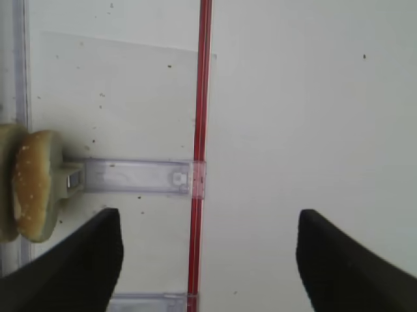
(1) What's the remaining forward stroke to the buns near column 37, row 186? Report lengths in cm. Format: JSON
Solution: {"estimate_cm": 9.9}
(2) Relative to my gripper, is the buns near column 37, row 186 on the left or the right? Format: JSON
Solution: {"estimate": "left"}
